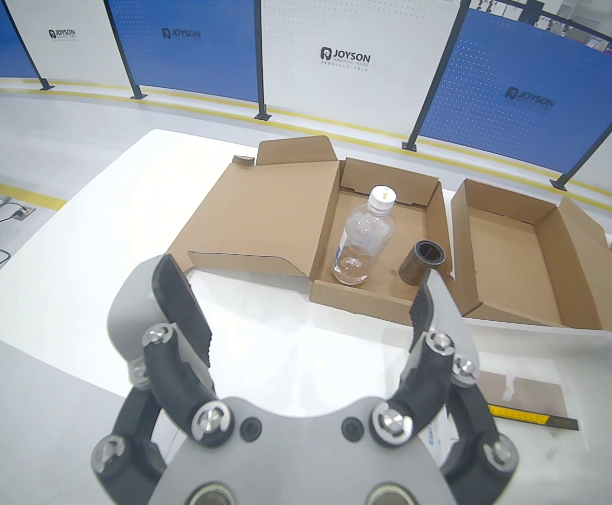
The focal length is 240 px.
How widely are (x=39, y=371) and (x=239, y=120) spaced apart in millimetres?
2341

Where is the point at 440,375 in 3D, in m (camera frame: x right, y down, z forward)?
(0.041, 0.037, 0.072)

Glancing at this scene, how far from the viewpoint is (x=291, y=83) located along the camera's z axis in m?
2.140

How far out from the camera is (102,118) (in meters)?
2.253

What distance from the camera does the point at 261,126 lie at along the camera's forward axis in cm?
229.8

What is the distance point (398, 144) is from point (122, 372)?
250.0 centimetres

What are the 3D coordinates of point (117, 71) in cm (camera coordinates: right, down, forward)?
(-200.9, -193.6, 242.4)

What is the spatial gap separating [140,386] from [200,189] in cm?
53.2

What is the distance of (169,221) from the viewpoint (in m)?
0.481

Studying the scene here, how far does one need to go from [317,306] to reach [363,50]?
2220 mm

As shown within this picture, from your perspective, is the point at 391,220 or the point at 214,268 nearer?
the point at 391,220

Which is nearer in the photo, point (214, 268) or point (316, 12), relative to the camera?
point (214, 268)

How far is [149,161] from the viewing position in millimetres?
589

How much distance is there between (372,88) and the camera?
2013mm

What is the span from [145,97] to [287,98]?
1.626 m

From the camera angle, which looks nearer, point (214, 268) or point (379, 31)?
point (214, 268)

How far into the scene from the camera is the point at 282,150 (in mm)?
552

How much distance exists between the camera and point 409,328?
0.387 m

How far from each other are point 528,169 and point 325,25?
2139mm

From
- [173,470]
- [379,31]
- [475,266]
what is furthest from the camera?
[379,31]

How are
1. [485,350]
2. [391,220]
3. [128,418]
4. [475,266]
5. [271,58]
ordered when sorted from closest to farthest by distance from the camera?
[128,418], [391,220], [485,350], [475,266], [271,58]

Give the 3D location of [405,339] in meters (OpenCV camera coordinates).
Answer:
(0.156, 0.135, 0.376)

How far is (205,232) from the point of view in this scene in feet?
1.484
